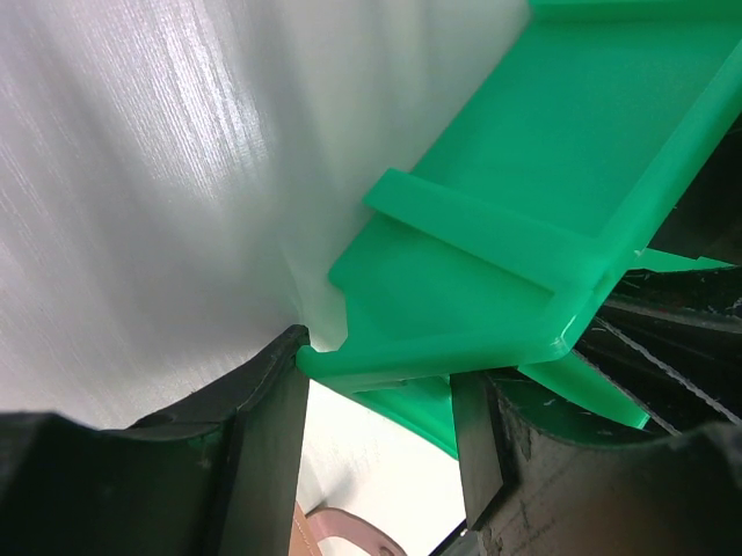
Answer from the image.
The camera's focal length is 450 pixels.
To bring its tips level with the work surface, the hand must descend 1.9 cm.
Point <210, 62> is 0.0 cm above the work surface.
